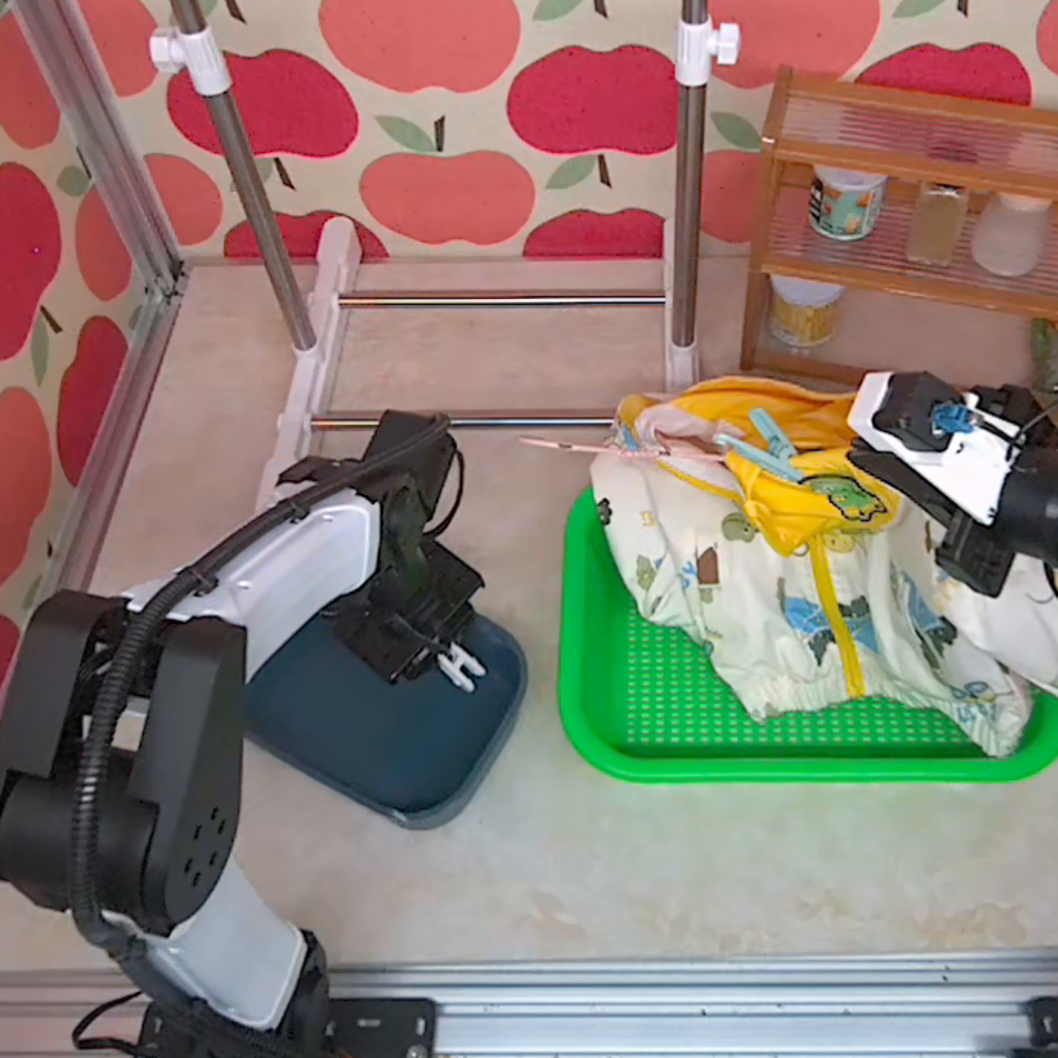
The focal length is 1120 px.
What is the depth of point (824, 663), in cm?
88.8
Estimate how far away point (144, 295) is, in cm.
126.6
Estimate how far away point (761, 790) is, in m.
0.878
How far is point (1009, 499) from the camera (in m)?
0.566
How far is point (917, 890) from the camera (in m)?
0.823
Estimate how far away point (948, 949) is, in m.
0.801
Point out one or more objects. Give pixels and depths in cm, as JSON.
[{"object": "white plastic bottle", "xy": [1011, 230], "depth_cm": 100.8}, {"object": "aluminium frame post", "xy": [72, 51], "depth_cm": 103.8}, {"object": "white and steel clothes rack", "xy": [184, 48], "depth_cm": 82.0}, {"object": "small glass jar", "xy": [939, 204], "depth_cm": 97.0}]
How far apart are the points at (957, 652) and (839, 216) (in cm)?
43.4
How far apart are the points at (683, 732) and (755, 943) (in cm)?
16.1
